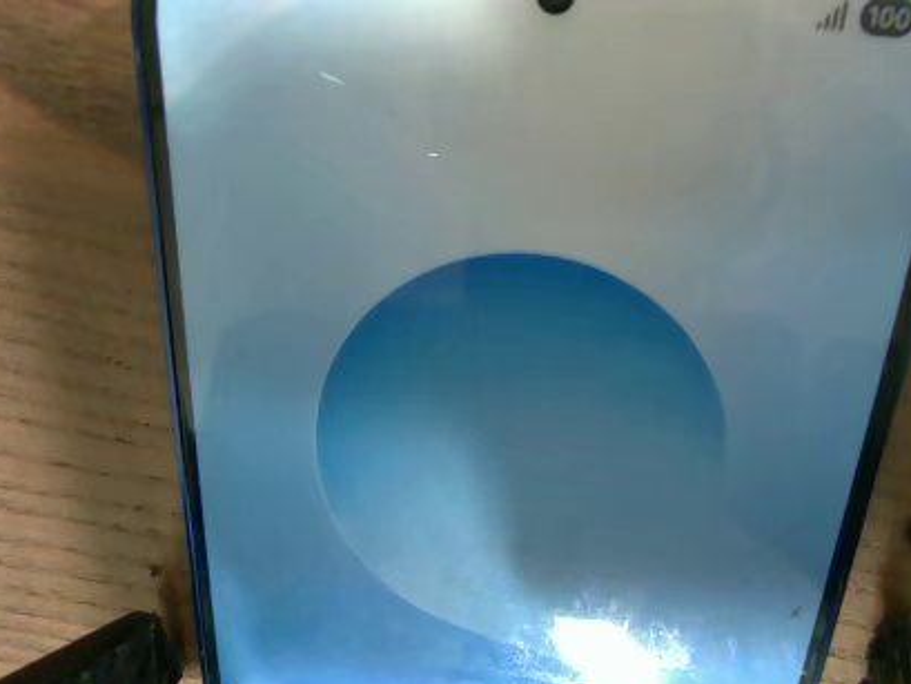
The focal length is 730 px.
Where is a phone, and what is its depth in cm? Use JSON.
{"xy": [551, 221], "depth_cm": 7.5}
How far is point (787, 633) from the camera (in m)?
0.094
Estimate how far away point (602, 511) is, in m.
0.087
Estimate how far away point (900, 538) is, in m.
0.091
